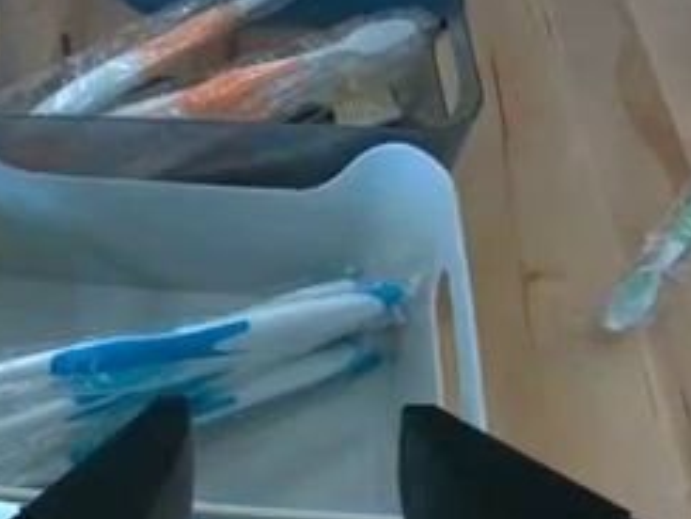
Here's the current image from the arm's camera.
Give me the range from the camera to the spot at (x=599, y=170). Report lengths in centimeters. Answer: Maybe 43.8 cm.
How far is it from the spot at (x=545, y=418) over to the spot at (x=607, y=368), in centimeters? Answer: 3.6 cm
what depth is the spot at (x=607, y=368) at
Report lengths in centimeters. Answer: Approximately 36.1 cm.
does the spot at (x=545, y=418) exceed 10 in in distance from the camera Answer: Yes
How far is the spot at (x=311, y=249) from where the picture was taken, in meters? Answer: 0.339 m, roughly.
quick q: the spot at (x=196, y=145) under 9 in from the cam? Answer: No
